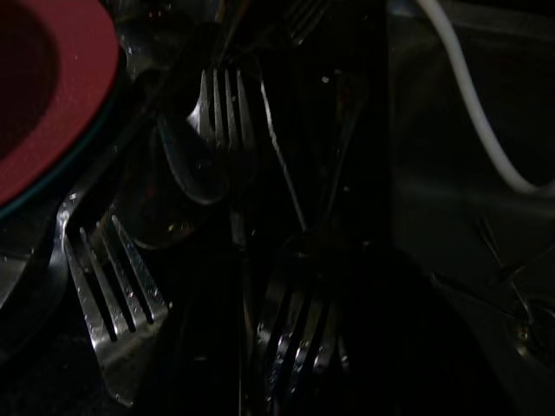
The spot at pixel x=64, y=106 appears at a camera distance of 0.150 meters.
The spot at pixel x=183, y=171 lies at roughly 0.139 meters from the camera.
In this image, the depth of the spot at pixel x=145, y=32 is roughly 0.184 meters.
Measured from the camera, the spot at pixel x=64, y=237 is 0.122 meters away.
